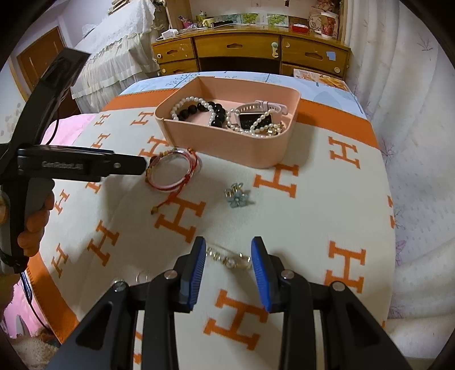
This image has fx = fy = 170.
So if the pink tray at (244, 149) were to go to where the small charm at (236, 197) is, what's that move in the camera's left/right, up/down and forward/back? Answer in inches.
left by 0.3 inches, down by 1.9 inches, forward by 0.1 inches
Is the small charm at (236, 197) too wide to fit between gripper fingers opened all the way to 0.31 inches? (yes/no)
yes
